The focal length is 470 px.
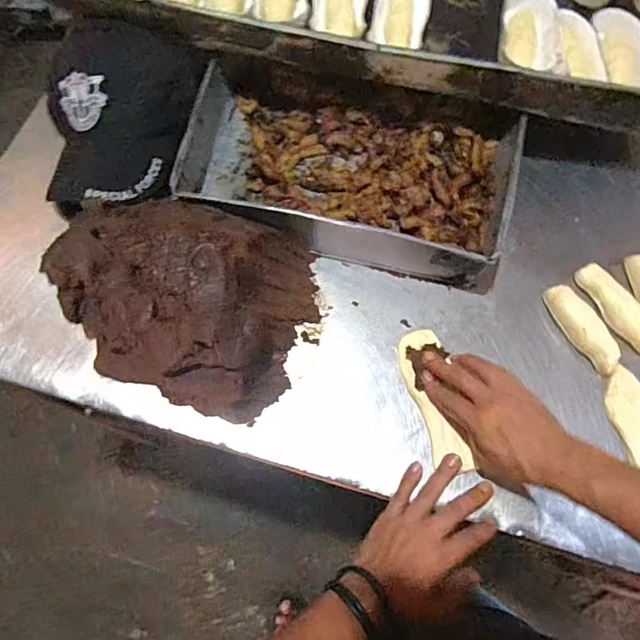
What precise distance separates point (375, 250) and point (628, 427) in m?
0.319

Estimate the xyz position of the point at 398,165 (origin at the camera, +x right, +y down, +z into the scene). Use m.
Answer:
(0.095, -0.188, 0.578)

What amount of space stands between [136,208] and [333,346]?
0.248 metres

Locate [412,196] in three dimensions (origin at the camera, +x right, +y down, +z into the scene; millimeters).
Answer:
(108, -145, 555)

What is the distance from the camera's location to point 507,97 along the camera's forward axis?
0.537 meters

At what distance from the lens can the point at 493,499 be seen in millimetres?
452

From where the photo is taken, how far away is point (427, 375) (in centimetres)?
48.4

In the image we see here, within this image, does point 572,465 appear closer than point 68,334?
Yes

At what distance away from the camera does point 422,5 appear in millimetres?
565

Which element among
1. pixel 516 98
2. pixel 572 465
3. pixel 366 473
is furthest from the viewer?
pixel 516 98

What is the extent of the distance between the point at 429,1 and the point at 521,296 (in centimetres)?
36.3

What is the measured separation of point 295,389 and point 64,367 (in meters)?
0.234

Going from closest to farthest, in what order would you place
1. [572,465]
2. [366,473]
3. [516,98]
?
[572,465], [366,473], [516,98]

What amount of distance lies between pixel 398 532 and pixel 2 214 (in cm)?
54.7

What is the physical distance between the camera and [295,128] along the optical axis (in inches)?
23.06

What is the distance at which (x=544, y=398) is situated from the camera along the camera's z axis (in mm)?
494

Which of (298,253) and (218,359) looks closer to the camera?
(218,359)

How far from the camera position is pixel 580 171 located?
600 mm

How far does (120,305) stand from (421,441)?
0.319 meters

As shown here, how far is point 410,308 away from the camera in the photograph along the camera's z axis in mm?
530

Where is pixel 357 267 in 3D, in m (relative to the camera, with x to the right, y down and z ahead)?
(0.043, -0.061, 0.548)

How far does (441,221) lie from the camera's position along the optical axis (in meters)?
0.542

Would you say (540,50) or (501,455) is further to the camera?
(540,50)
